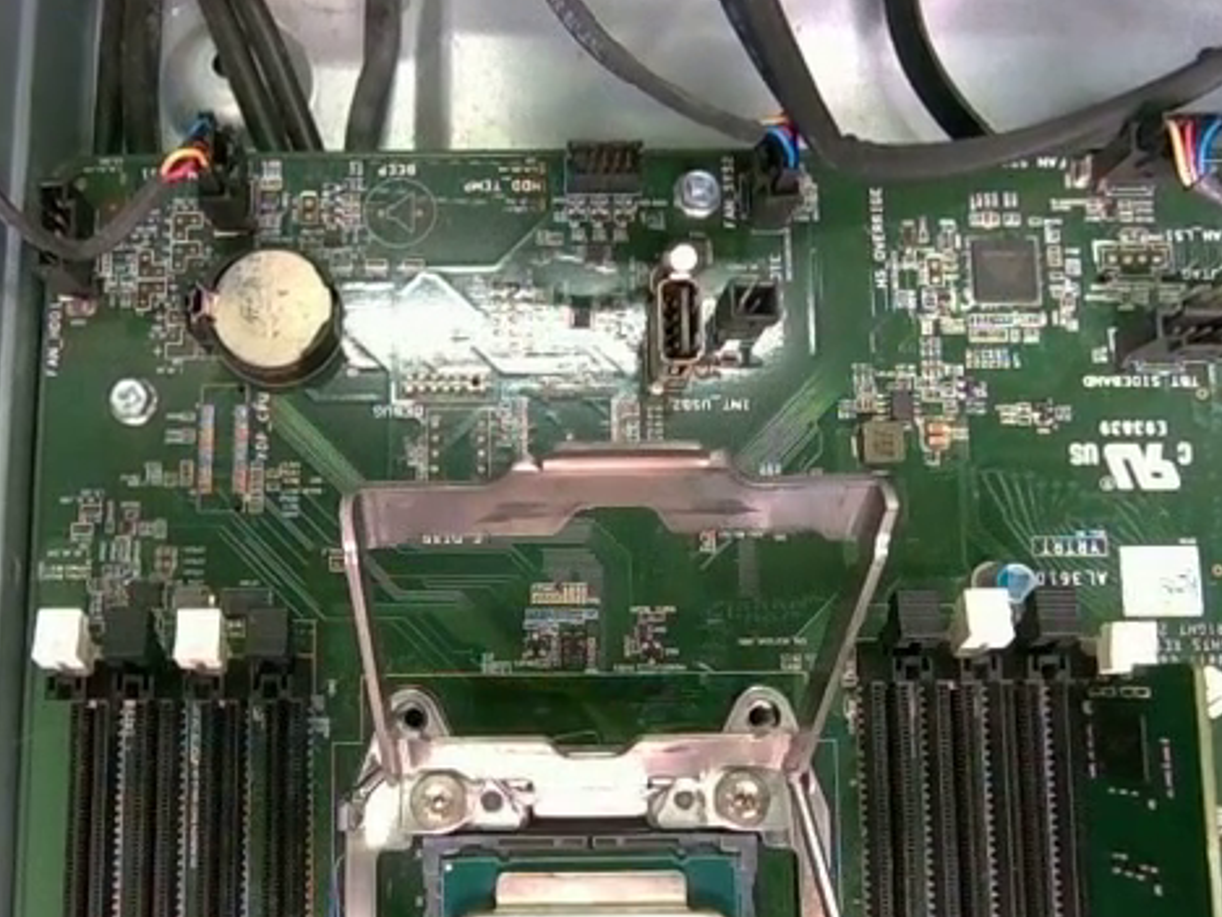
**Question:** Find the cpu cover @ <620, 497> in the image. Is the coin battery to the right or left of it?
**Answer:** Left

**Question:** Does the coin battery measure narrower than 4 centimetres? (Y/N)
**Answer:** Y

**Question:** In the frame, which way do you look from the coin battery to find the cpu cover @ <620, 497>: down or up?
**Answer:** Down

